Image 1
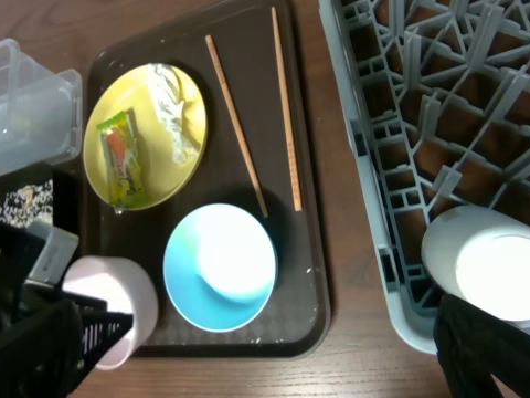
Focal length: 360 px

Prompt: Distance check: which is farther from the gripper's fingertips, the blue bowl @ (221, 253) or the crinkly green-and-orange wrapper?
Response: crinkly green-and-orange wrapper

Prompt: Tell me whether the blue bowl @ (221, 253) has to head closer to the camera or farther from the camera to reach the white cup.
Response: closer

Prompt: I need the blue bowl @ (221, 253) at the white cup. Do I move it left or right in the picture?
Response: right

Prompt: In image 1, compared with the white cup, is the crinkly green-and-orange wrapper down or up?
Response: up

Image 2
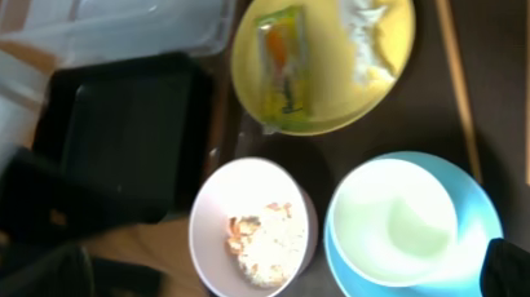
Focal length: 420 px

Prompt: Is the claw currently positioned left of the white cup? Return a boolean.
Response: True

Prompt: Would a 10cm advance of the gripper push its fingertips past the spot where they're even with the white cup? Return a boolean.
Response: False

